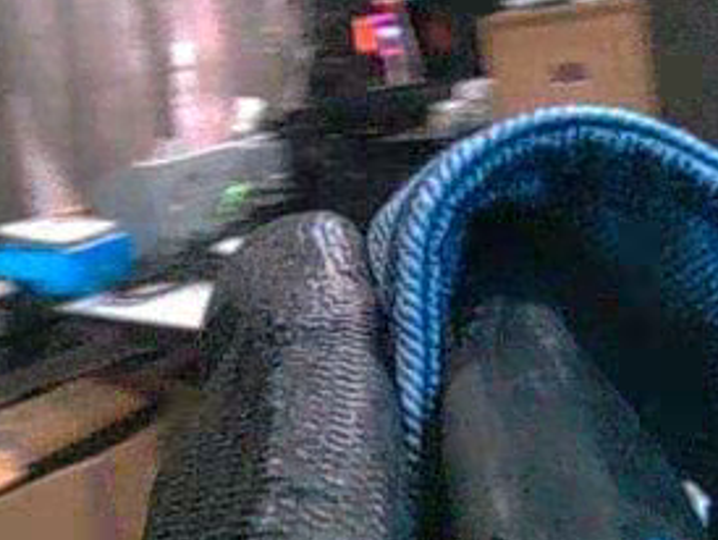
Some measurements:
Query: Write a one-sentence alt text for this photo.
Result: Two dark, textured gripper fingers reach toward a blue fabric item with a ribbed edge in a cluttered, blurry room.
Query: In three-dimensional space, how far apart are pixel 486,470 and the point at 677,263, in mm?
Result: 30
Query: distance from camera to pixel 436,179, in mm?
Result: 86
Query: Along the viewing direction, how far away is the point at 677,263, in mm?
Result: 88
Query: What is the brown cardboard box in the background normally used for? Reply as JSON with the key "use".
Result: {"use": "storing or shipping items"}
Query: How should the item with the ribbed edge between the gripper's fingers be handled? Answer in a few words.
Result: Grip the edge gently; avoid snagging.
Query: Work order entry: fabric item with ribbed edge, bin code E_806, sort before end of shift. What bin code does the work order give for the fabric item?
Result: The work order gives the bin code E_806.
